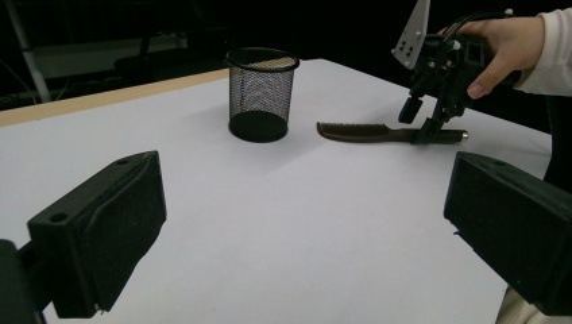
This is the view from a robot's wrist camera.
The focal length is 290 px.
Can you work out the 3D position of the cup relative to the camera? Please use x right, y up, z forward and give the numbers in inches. (-0.9, 3.5, 13.3)
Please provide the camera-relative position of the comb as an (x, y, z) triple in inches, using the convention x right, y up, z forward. (3.8, 1.6, 16.2)
